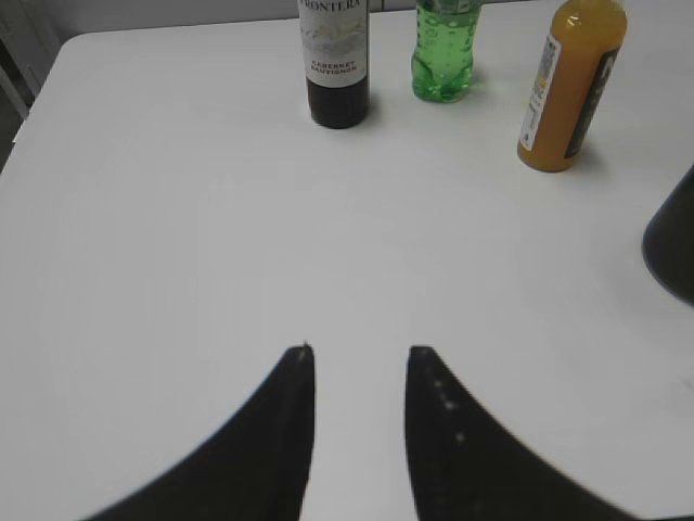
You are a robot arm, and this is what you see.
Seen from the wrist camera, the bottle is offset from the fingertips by 0.168 m to the right.
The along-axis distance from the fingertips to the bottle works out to 0.338 m.
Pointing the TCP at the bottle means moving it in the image up.
